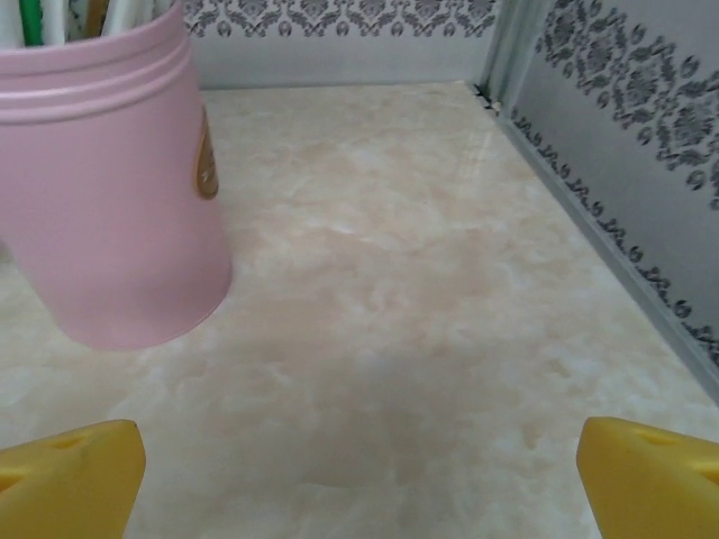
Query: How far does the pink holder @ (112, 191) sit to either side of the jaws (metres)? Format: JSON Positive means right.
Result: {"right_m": -0.096}
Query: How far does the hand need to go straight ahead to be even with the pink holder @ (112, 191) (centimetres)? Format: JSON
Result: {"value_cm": 9.9}
